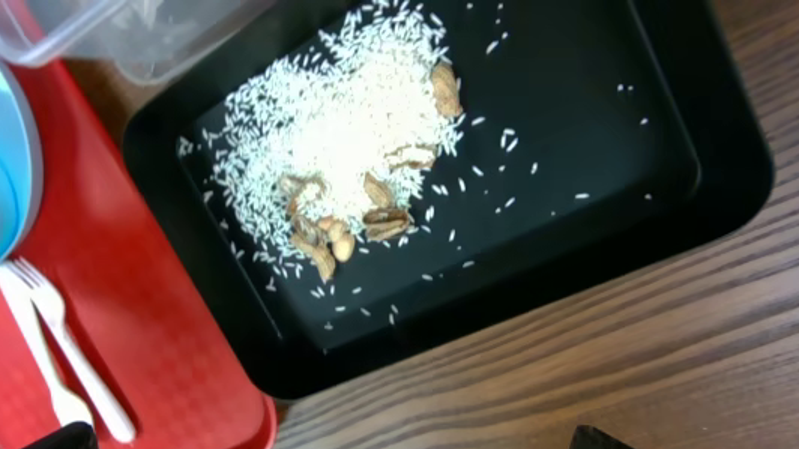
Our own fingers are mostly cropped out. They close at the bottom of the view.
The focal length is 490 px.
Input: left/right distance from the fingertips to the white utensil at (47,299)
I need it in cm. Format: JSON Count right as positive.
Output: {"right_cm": -21}
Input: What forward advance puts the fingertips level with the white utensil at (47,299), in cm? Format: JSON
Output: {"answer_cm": 24}
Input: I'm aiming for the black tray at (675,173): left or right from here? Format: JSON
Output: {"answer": "right"}
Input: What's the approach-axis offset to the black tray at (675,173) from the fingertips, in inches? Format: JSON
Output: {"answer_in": 6}
